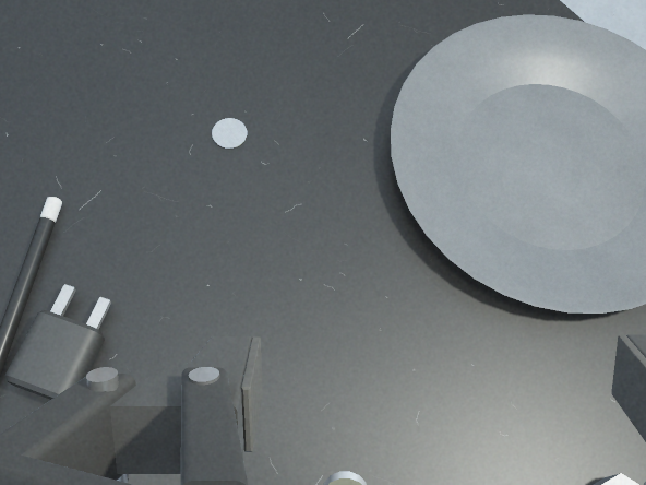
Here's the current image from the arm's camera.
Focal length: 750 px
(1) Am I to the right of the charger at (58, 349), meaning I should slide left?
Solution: yes
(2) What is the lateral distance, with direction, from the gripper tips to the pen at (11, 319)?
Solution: left 19.5 centimetres
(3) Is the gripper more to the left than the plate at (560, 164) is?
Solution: yes
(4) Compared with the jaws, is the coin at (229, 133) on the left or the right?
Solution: left
